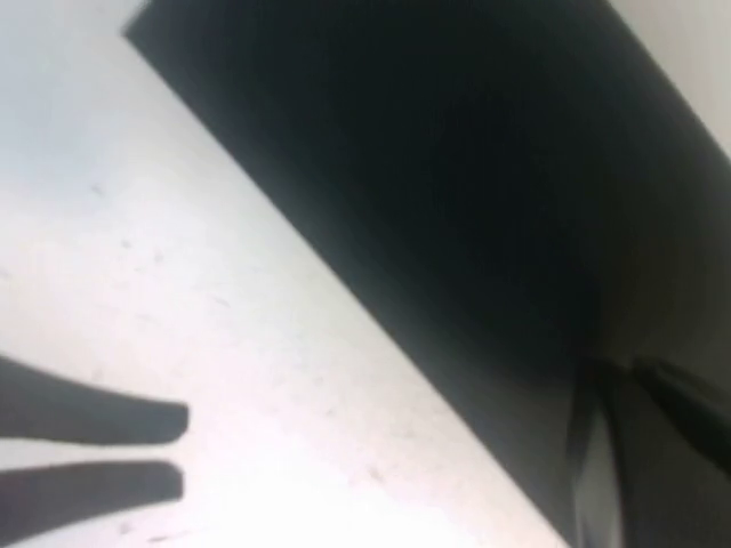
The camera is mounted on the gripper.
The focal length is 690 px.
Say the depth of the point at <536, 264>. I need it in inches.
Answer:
That's 6.5 inches.
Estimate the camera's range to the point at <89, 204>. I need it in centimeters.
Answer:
It's roughly 18.5 centimeters from the lens.
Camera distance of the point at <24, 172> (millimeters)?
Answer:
I'd estimate 189 millimeters.
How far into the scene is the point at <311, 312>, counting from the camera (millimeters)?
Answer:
That's 175 millimeters.
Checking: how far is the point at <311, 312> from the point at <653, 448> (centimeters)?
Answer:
Somewhere around 10.1 centimeters.
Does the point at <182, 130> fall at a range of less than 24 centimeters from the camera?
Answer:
yes
